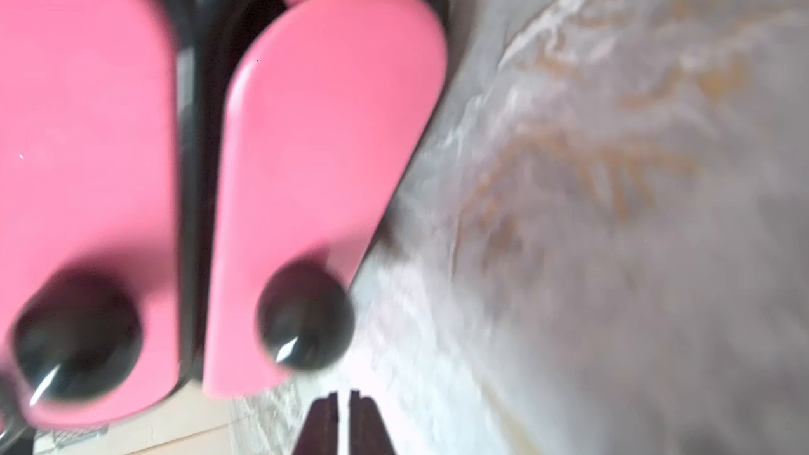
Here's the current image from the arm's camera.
Need depth of the round black knob located at <305, 312> from the camera. [millimetres] Answer: Roughly 117mm
width of the round black knob located at <305, 312> in millimetres? Answer: Roughly 27mm
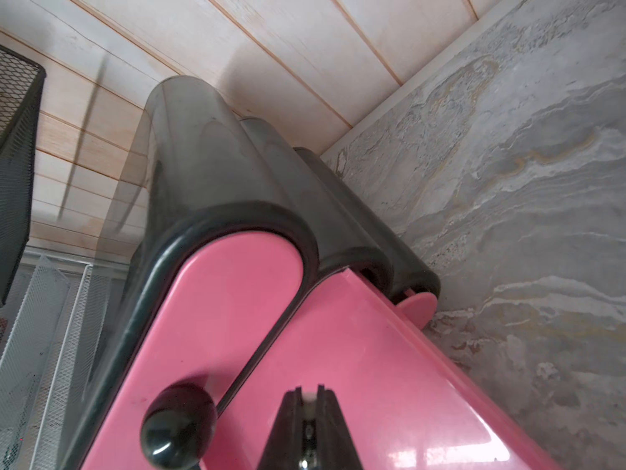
Need depth of the round black knob from the camera. [millimetres] Answer: Roughly 115mm
